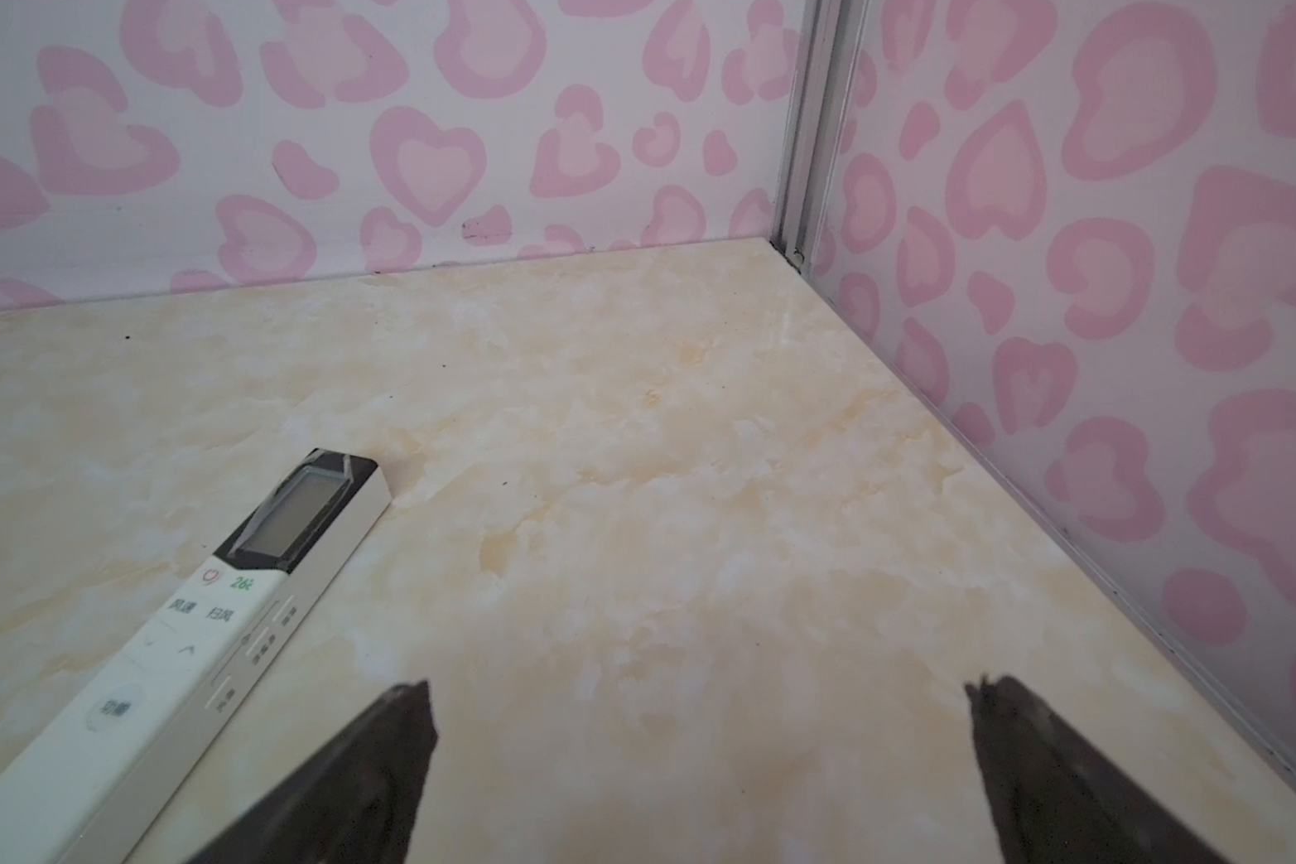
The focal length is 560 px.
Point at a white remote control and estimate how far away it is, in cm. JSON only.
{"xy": [69, 807], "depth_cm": 13.7}
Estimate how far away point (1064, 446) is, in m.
0.324
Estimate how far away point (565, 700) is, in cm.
19.1
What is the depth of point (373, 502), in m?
0.230
